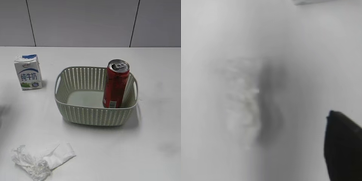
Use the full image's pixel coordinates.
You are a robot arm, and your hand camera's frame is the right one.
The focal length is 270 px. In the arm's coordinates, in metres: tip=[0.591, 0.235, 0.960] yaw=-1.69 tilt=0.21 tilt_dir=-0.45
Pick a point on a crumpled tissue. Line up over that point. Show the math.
Crumpled tissue: at (242, 101)
Where the gripper would land: (236, 61)
Error right in the image ~ 0.007 m
Error up in the image ~ -0.048 m
Image right, in the arm's axes = (cos(yaw), sin(yaw)) = (cos(-1.69), sin(-1.69)) = (-0.119, -0.993)
Image up, in the arm's axes = (-sin(yaw), cos(yaw)) = (0.993, -0.119)
Move = error right * image right + error up * image up = 0.007 * (-0.119, -0.993) + (-0.048) * (0.993, -0.119) = (-0.048, -0.001) m
Goal = tip + move = (0.591, 0.235) + (-0.048, -0.001) = (0.543, 0.234) m
Length of the move = sqrt((-0.048)**2 + (-0.001)**2) = 0.048 m
Lined up before moving (within 0.02 m)? 0.048 >= 0.02, so no
